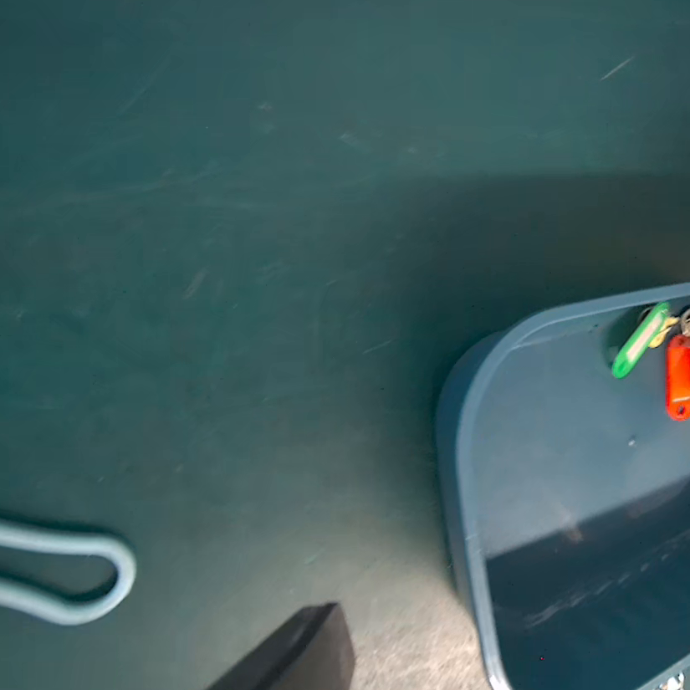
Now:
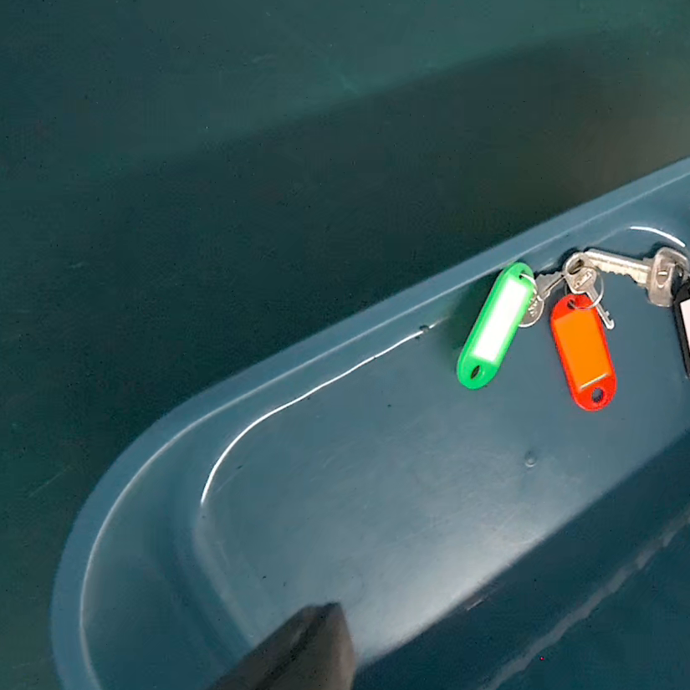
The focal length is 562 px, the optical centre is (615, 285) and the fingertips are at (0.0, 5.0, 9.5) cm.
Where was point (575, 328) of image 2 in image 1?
[680, 358]
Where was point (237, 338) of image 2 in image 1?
[496, 293]
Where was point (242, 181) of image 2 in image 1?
[523, 200]
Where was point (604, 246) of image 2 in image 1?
out of view
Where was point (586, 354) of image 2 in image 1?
[681, 378]
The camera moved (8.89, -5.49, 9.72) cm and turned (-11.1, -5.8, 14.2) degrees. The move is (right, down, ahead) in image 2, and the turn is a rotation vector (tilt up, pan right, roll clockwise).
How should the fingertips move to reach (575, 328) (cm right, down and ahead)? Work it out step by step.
Same point in image 1: (680, 358)
Lens distortion: small
Without the rotation = (680, 358) rotated by (11.1, 5.8, -14.2) degrees = (741, 224)
Parallax in x = 741 − 575 = 166 px
Pixels from centre = 741 − 615 = 126 px
Depth = (focal length × move right − pixels from centre × move ahead) ÷ parallax = (562 × 8.89 − 126 × 9.72) ÷ 166 = (4996.18 − 1224.72) ÷ 166 = 3771.46 ÷ 166 = 22.7 cm
Right of the camera = (x − centre x) × depth ÷ focal length = (575 − 615) × 22.7 ÷ 562 = -1.6 cm
Down from the camera = (y − centre y) × depth ÷ focal length = (328 − 285) × 22.7 ÷ 562 = 1.7 cm
From the fingertips = (right, down, depth) − fingertips = (-1.6, 1.7, 22.7) − (0.0, 5.0, 9.5) = (-1.6, -3.3, 13.2) cm
Between the fingers? no
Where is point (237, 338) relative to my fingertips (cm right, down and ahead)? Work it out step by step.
Same point in image 1: (496, 293)
Lens distortion: small
Without the rotation = (496, 293) rotated by (11.1, 5.8, -14.2) degrees = (545, 207)
Parallax in x = 545 − 237 = 308 px
Pixels from centre = 545 − 615 = -70 px
Depth = (focal length × move right − pixels from centre × move ahead) ÷ parallax = (562 × 8.89 − (-70) × 9.72) ÷ 308 = (4996.18 − (-680.4)) ÷ 308 = 5676.58 ÷ 308 = 18.4 cm
Right of the camera = (x − centre x) × depth ÷ focal length = (237 − 615) × 18.4 ÷ 562 = -12.4 cm
Down from the camera = (y − centre y) × depth ÷ focal length = (338 − 285) × 18.4 ÷ 562 = 1.7 cm
From the fingertips = (right, down, depth) − fingertips = (-12.4, 1.7, 18.4) − (0.0, 5.0, 9.5) = (-12.4, -3.3, 8.9) cm
Between the fingers? no
